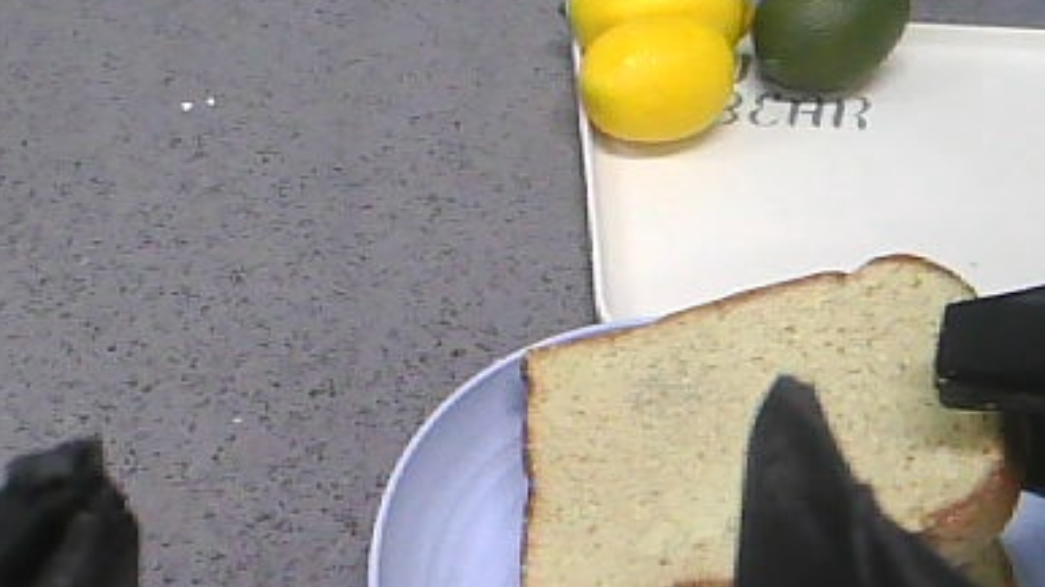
Query: 2 in wide hole, the lemon at (659, 74) pass or not
True or false?
Result: False.
Query: If I'm looking through this camera, how far away is the tray at (1008, 155)? Answer in inches. Tell me briefly.
Result: The tray at (1008, 155) lies at roughly 24.2 in from the camera.
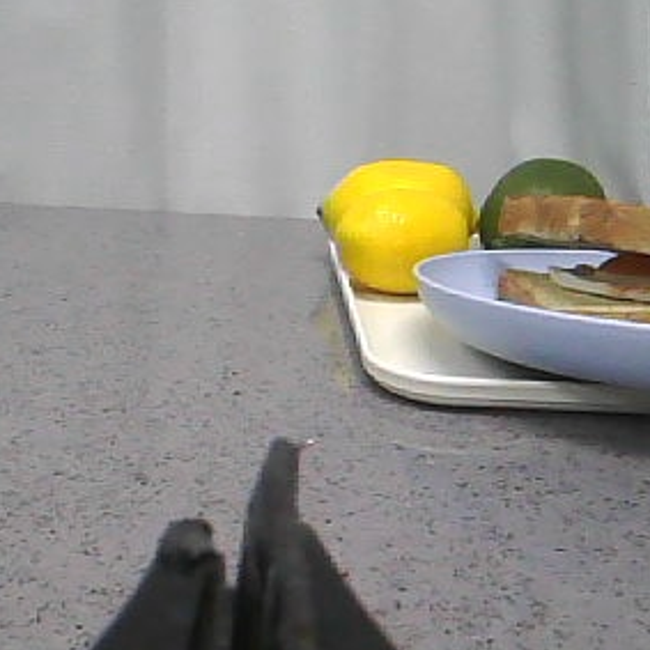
Query: If I'm looking through this camera, how far away is the lemon at (391, 230)? Answer in inches. Tell me briefly.
Result: The lemon at (391, 230) lies at roughly 22.9 in from the camera.
